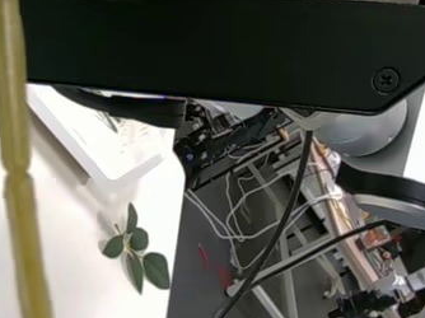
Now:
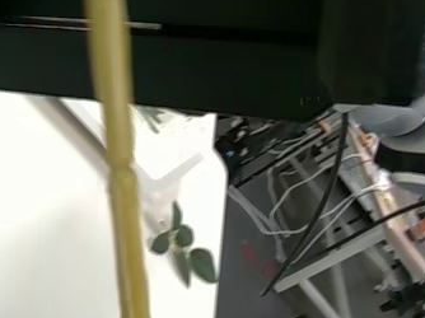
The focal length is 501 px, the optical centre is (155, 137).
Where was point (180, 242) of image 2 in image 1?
[133, 245]
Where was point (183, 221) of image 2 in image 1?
[138, 225]
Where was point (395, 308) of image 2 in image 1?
[342, 315]
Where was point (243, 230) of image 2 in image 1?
[199, 234]
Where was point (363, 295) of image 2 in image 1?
[312, 301]
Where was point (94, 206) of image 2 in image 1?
[46, 205]
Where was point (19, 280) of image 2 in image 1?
out of view
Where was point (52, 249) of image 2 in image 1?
out of view
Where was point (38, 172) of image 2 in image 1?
out of view
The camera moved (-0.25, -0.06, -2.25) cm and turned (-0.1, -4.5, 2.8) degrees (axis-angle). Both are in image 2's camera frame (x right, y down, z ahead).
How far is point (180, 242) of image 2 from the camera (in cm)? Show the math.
Match in image 1: (133, 245)
Lens distortion: small
With the camera's turn undone = (133, 245) rotated by (0.1, 4.5, -2.8) degrees = (178, 244)
Shift in x = 178 - 180 = -2 px, too small to triangulate
Depth by eye ≈ 72.6 cm
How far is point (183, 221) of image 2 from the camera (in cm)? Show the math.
Match in image 1: (138, 225)
Lens distortion: small
With the camera's turn undone = (138, 225) rotated by (0.1, 4.5, -2.8) degrees = (182, 224)
Shift in y = 224 - 221 = 3 px, too small to triangulate
Depth by eye ≈ 77.8 cm
